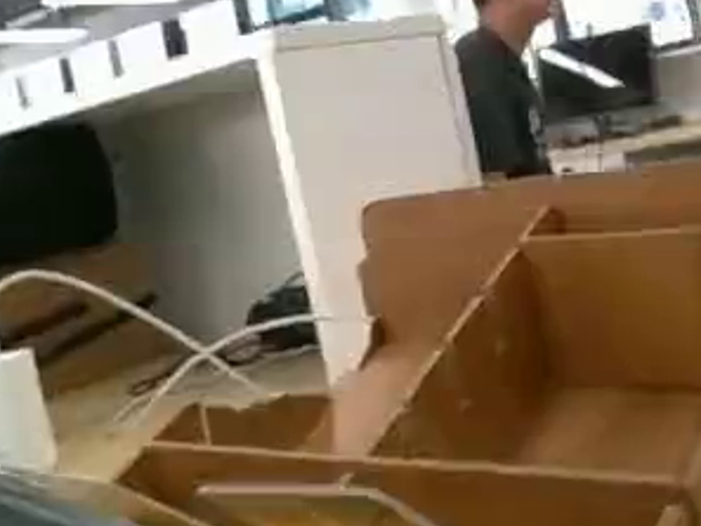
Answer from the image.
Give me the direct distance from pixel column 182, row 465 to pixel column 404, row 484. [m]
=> approximately 0.104 m
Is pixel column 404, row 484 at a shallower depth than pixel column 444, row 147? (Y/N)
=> Y
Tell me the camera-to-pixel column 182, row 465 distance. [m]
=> approximately 0.350 m
